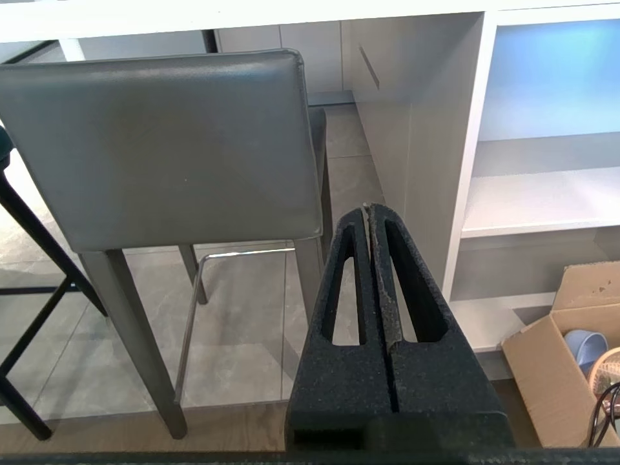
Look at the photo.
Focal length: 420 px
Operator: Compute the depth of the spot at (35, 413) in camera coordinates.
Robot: 0.955 m
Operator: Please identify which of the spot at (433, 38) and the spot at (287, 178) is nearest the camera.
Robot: the spot at (287, 178)
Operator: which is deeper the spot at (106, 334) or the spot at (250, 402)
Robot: the spot at (106, 334)
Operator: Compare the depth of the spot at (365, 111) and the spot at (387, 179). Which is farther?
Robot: the spot at (365, 111)
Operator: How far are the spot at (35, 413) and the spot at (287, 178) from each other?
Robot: 0.844 m
